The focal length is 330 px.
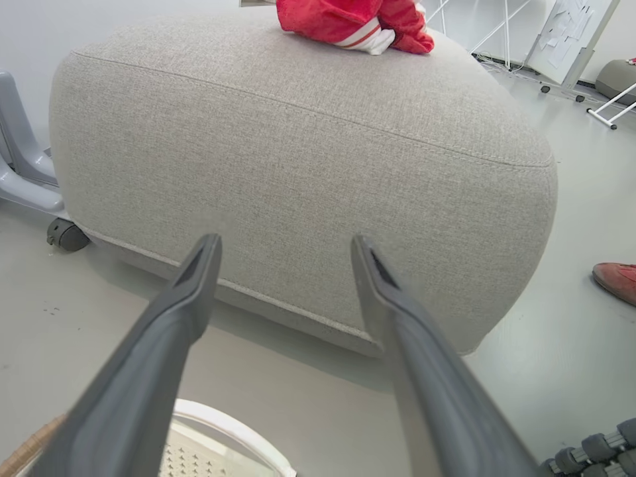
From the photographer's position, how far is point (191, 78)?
0.278m

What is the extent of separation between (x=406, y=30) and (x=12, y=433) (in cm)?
59.7

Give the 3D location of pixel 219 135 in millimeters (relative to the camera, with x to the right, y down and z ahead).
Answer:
(-86, -91, 276)

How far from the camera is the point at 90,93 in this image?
28.6 centimetres

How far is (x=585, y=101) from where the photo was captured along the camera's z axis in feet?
8.780

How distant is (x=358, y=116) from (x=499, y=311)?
0.222 metres

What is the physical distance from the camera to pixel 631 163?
1.572m

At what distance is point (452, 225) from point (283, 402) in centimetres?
28.2

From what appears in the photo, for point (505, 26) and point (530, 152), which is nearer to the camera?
point (530, 152)

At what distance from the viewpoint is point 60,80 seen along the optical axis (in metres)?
0.297

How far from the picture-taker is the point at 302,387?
415 mm

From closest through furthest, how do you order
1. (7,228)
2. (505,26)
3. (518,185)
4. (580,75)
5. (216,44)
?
(518,185)
(216,44)
(7,228)
(580,75)
(505,26)

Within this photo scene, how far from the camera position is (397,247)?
287 millimetres

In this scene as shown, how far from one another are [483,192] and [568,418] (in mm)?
388

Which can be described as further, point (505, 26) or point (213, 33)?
point (505, 26)

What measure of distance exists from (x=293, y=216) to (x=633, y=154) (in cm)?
218.3

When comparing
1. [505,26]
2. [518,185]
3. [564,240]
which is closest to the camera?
[518,185]

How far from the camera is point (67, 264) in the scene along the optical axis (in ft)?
1.493

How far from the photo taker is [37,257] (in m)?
0.450

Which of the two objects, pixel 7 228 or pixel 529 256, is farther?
pixel 7 228

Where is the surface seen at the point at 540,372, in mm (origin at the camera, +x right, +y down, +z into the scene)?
(324, 196, 509)

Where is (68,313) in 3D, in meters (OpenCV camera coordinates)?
(-0.336, 0.103, 0.398)

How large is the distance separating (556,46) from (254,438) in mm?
3759
